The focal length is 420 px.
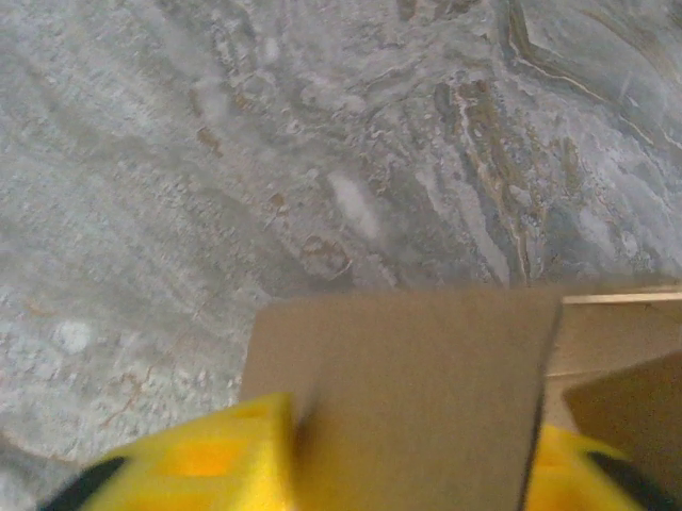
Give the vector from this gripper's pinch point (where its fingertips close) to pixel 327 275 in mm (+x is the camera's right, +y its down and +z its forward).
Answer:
(-9, -27, 83)

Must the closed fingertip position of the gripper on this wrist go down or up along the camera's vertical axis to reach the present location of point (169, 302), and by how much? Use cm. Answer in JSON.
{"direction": "up", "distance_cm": 1.8}

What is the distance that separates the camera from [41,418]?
0.135 metres

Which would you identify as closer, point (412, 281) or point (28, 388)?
point (28, 388)

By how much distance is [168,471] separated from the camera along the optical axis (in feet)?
0.201

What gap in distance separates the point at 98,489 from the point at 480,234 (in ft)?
0.613

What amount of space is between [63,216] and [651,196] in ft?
1.043

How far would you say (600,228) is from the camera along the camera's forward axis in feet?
0.804

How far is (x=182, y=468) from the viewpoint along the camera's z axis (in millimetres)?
64

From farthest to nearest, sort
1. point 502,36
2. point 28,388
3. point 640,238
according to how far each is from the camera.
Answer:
point 640,238
point 502,36
point 28,388

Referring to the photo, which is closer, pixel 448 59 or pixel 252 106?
pixel 252 106

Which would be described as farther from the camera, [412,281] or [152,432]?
[412,281]

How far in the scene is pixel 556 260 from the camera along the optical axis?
0.230m

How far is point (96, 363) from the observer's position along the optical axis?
0.141m

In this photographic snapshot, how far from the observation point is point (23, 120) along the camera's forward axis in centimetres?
13.3

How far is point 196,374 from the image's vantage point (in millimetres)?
154

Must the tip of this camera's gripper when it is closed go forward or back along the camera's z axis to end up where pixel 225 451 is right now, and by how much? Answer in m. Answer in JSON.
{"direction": "back", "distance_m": 0.021}

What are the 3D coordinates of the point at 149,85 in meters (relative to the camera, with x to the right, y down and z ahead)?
(-0.070, -0.061, 0.148)

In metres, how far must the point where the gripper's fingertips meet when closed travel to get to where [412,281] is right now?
0.106

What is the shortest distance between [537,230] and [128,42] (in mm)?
205

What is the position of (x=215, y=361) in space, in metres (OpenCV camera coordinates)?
(-0.049, 0.040, 0.157)

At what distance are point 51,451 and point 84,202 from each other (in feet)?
0.272

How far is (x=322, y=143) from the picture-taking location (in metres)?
0.174

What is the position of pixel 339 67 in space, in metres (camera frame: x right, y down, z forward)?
(-0.003, -0.081, 0.178)

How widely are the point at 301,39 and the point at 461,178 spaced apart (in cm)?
9.6

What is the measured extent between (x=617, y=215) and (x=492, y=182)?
100mm

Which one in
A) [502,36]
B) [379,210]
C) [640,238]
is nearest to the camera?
[379,210]
